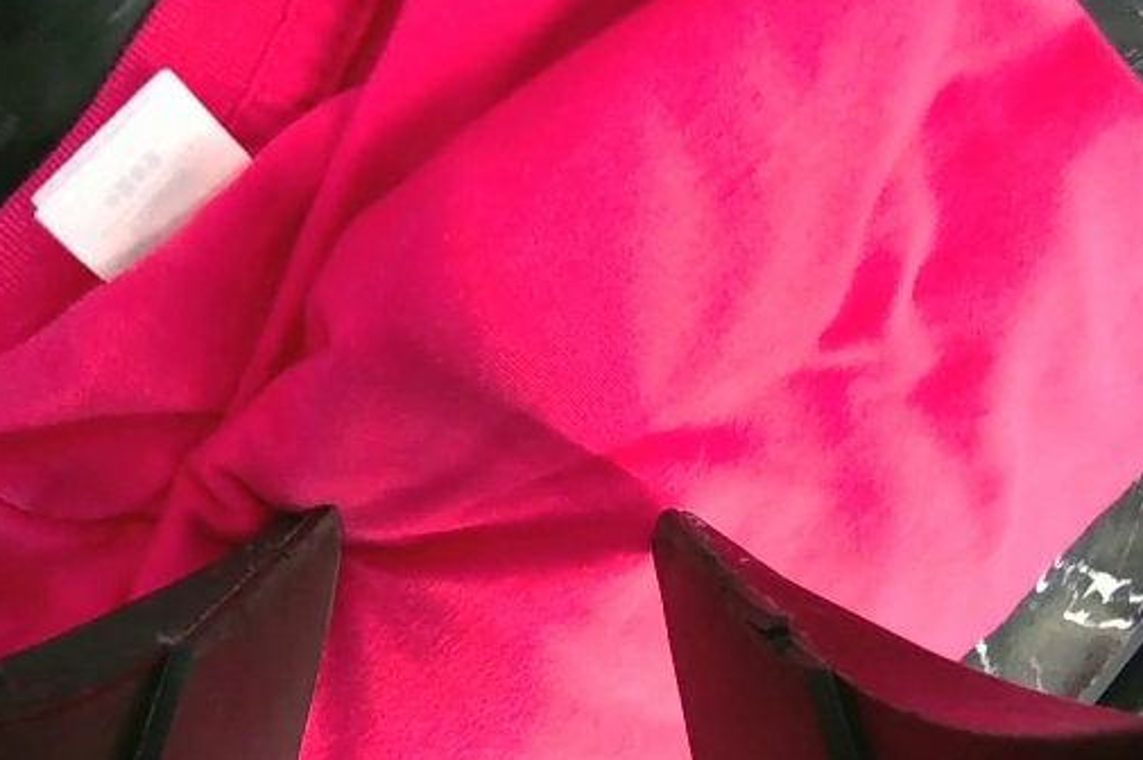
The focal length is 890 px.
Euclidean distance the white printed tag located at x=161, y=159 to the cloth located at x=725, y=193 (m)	0.08
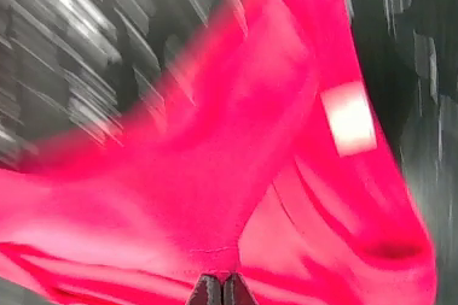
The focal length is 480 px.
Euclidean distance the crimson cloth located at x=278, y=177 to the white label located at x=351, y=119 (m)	0.06
